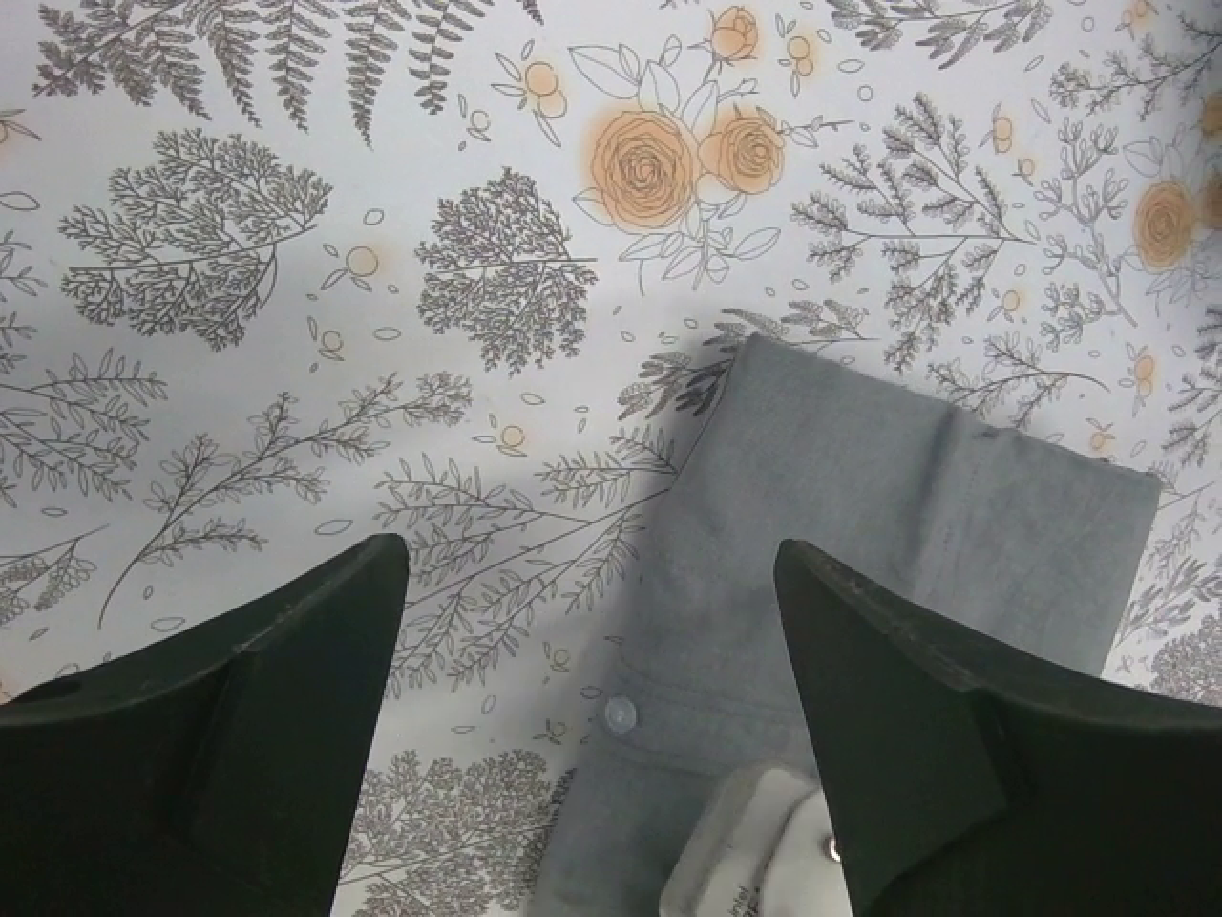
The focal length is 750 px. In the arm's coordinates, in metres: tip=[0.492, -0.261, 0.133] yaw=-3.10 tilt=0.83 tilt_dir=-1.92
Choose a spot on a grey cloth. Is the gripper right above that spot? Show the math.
Grey cloth: pixel (1007, 533)
Where the gripper would land: (470, 481)
Error right in the image ≈ 0.198 m
Error up in the image ≈ -0.026 m
Image right, in the arm's axes = (cos(yaw), sin(yaw)) = (cos(-3.10), sin(-3.10)) = (-0.999, -0.042)
Image up, in the arm's axes = (-sin(yaw), cos(yaw)) = (0.042, -0.999)
Move = error right × image right + error up × image up = 0.198 × (-0.999, -0.042) + (-0.026) × (0.042, -0.999) = (-0.199, 0.018) m
New position = tip + move = (0.492, -0.261) + (-0.199, 0.018) = (0.293, -0.243) m
Length of the move = √((-0.199)² + 0.018²) = 0.200 m
Lined up (within 0.02 m)? 0.200 ≥ 0.02, so no
